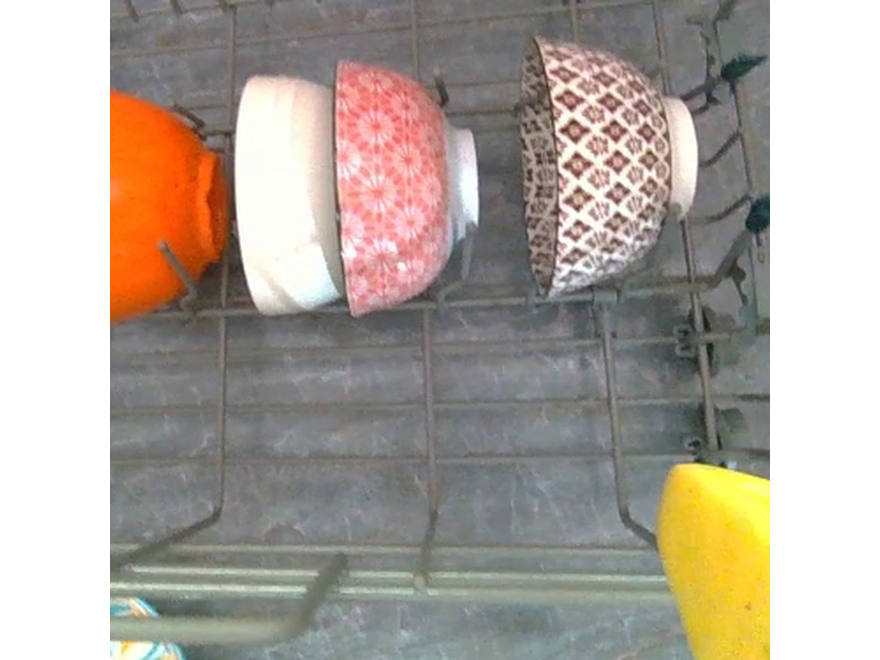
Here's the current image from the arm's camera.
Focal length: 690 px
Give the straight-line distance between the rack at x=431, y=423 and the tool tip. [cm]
28.4

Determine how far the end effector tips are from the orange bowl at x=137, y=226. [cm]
23.6

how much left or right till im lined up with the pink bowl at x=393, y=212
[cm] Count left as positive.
-1.4

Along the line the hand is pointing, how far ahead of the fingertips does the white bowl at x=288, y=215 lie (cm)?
18.8

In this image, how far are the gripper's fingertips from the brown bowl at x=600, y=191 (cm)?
19.6

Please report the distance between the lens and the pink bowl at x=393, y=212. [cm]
26.9

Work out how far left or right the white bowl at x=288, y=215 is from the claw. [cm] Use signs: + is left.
+2.8

